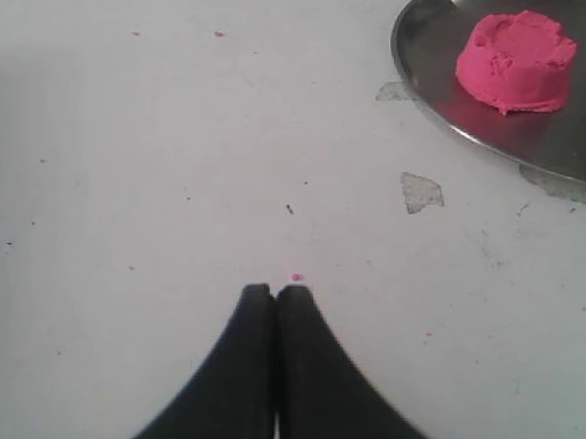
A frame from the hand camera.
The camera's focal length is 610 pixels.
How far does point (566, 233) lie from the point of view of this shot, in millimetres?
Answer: 313 millimetres
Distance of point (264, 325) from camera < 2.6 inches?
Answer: No
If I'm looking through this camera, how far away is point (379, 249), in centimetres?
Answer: 29.9 centimetres
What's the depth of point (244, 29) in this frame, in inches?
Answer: 17.5 inches
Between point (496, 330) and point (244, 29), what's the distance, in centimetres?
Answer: 28.5 centimetres
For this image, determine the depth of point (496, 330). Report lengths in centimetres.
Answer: 27.1 centimetres
